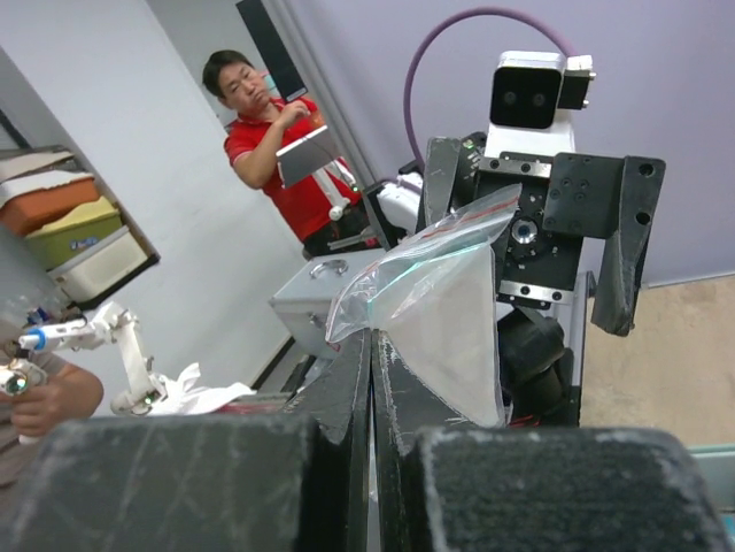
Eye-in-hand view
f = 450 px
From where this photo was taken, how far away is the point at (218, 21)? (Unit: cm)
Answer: 247.8 centimeters.
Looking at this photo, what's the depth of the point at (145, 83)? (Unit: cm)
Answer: 232.8 centimeters.
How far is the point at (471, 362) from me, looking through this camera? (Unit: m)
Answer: 0.184 meters.
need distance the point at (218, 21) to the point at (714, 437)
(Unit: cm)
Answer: 285.6 centimeters.
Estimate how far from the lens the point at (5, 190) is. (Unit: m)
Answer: 1.763 meters.
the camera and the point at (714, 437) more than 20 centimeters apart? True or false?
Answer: True.
